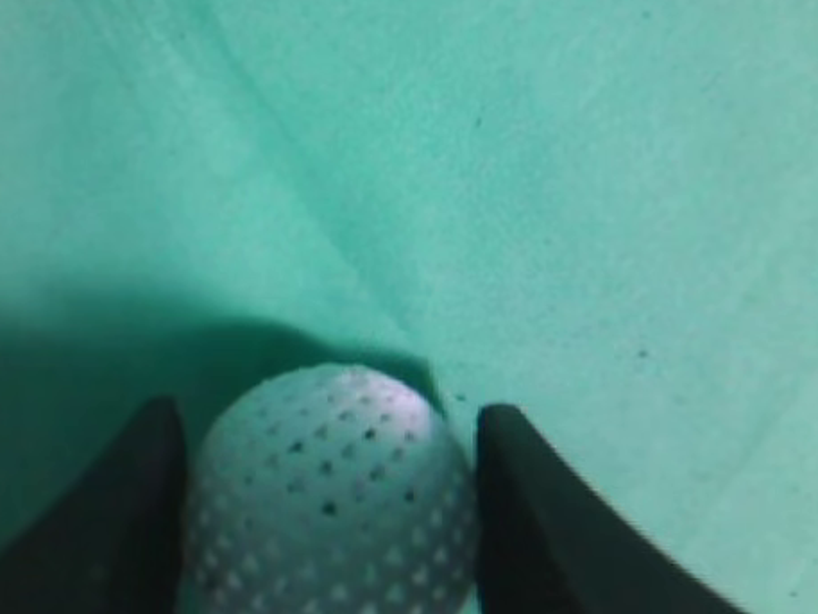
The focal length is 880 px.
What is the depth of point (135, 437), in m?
0.10
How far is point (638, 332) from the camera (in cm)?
13.8
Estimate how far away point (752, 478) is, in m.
0.14
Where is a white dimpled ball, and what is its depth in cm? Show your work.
Pixel: (333, 518)
Endpoints: (185, 518), (477, 518)
Size in pixels = 477 - 185 = 292 px
True size ≈ 3.5 cm
Depth = focal length * true size / size in pixels = 880 * 3.5 / 292 = 10.5 cm
